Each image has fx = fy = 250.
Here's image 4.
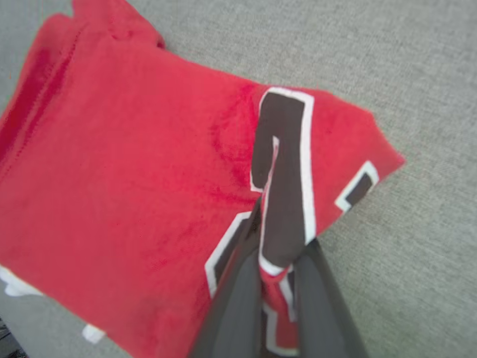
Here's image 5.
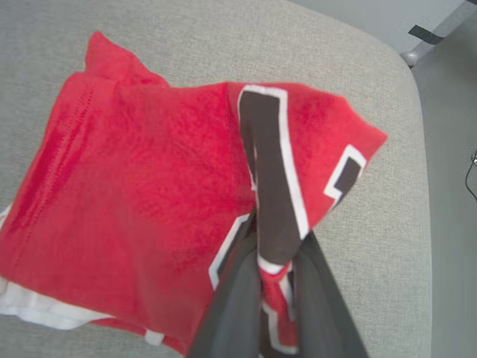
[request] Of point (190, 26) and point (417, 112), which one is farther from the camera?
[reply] point (417, 112)
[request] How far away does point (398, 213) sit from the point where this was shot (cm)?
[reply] about 23.2 centimeters
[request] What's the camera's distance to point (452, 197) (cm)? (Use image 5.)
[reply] about 81.3 centimeters
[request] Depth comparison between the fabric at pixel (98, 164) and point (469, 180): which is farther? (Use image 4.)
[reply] the fabric at pixel (98, 164)
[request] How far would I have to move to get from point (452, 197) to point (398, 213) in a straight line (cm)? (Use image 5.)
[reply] about 85.4 centimeters
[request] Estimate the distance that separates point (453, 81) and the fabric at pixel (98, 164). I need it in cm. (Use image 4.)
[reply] about 19.1 centimeters
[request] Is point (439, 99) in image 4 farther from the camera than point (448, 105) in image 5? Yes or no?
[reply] no
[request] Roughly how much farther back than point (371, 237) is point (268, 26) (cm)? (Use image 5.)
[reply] about 4.6 centimeters
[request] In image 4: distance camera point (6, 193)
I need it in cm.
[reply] about 16.8 centimeters
